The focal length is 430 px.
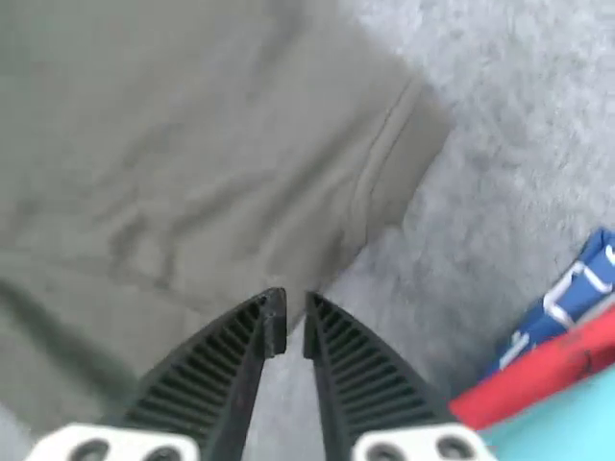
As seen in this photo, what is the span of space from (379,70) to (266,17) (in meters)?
0.054

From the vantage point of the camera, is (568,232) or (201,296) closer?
(201,296)

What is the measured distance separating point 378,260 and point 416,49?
99 millimetres

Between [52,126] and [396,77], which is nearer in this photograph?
[52,126]

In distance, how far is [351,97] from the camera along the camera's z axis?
0.194m

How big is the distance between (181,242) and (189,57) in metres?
0.077

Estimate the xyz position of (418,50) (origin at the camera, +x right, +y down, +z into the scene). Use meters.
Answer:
(0.046, -0.083, 0.199)

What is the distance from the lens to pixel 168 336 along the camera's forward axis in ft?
0.614

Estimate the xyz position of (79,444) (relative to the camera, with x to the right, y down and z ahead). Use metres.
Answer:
(-0.038, 0.034, 0.069)

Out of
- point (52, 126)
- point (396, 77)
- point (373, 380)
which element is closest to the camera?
point (373, 380)

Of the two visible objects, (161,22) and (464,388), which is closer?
(161,22)

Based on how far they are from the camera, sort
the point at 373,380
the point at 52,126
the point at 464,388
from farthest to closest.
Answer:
the point at 464,388 → the point at 52,126 → the point at 373,380

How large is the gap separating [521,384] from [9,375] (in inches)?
8.23

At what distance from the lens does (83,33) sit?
16.9 cm

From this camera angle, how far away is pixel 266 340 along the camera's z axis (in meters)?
0.122

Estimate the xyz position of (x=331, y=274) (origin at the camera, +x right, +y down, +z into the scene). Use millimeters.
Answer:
(6, 20, 200)

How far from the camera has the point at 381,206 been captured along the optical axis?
0.202 meters

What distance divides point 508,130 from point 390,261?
3.41 inches

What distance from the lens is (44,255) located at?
174 mm

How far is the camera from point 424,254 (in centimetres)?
20.8

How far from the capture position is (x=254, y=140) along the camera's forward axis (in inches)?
7.36

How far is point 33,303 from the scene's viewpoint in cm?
17.4

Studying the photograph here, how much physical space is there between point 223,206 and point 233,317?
0.080m
